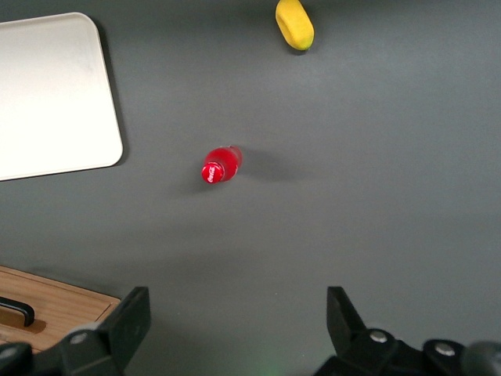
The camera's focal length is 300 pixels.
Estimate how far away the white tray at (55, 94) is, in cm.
52.5
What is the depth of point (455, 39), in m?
0.522
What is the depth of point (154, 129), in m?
0.557
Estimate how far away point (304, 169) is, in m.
0.573
